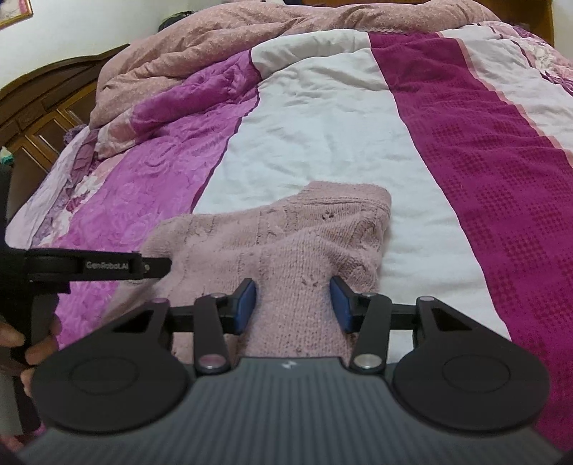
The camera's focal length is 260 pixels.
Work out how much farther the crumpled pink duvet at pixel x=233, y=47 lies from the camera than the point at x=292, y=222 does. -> Something like 455 mm.
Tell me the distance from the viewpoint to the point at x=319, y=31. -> Estimated at 526 mm.
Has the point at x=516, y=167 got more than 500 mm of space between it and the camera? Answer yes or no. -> no
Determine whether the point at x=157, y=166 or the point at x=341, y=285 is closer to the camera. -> Going with the point at x=341, y=285.
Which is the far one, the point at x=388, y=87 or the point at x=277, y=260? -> The more distant is the point at x=388, y=87.
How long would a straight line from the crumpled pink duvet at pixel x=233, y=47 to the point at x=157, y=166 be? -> Straight line: 426 mm.
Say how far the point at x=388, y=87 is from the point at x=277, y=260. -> ~435 mm
